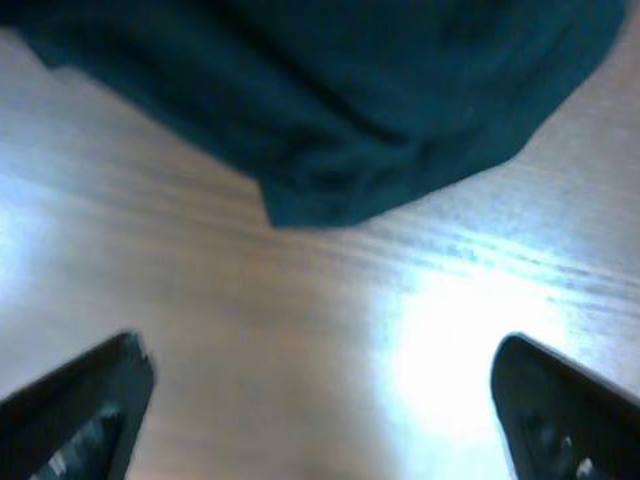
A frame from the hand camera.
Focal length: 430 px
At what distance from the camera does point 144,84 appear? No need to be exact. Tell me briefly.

The range from the camera to point 144,84 is 20 cm.

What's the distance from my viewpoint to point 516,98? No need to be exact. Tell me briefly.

The photo places point 516,98 at a depth of 19 cm.

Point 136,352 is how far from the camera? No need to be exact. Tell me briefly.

The depth of point 136,352 is 9 cm.

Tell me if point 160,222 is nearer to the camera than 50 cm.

Yes

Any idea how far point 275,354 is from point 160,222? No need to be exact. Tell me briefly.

The distance of point 275,354 from point 160,222 is about 11 cm.

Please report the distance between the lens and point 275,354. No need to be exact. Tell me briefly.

The camera is separated from point 275,354 by 27 cm.

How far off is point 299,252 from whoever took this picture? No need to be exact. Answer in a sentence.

Seen from the camera, point 299,252 lies at a depth of 24 cm.

